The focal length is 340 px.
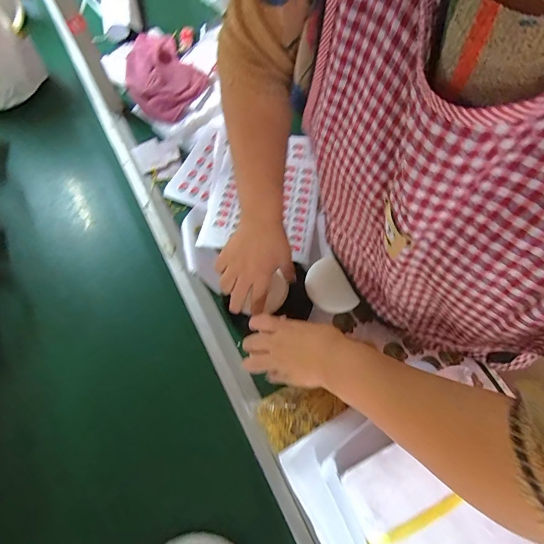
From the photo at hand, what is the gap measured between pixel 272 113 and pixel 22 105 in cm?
61.4

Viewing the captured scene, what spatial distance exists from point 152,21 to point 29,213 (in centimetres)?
63.2

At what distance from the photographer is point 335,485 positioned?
0.353m

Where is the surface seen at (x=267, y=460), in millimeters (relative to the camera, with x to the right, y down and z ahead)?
(-6, 251, 458)

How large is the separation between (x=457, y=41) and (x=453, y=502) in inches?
15.89

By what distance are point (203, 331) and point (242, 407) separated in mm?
134

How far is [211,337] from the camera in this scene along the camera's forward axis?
539 millimetres

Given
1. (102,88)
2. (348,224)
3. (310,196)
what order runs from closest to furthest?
(348,224), (310,196), (102,88)

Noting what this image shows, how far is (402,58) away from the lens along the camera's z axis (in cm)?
22.7

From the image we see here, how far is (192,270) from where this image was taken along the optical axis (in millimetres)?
554

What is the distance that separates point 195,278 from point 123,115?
0.391 m

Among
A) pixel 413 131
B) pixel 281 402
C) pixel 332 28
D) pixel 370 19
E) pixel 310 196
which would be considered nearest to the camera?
pixel 413 131

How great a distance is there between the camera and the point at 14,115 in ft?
2.278

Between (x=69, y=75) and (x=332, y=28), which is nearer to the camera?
(x=332, y=28)

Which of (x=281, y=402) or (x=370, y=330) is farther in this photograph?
(x=370, y=330)

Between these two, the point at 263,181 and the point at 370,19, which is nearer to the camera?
the point at 370,19

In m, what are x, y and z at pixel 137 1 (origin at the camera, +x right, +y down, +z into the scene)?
(-0.333, -0.669, 0.848)

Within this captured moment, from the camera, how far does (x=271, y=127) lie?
0.402 metres

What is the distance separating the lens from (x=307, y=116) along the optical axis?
34.3 centimetres

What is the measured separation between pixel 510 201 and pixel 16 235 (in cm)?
69.5

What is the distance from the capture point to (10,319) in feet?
1.790

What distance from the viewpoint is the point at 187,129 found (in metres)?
0.678

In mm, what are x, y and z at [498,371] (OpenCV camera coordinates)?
(348, 152, 527)
